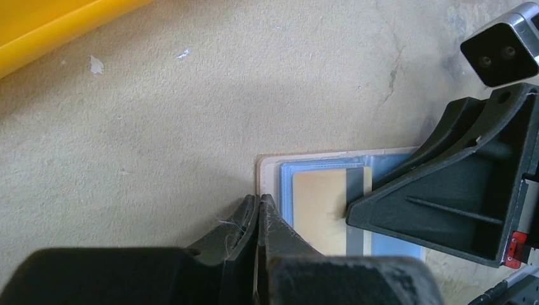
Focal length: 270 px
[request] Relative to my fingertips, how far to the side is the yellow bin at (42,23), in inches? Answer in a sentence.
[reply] Seen from the wrist camera, the yellow bin at (42,23) is offset from the fingertips by 2.3 in left.
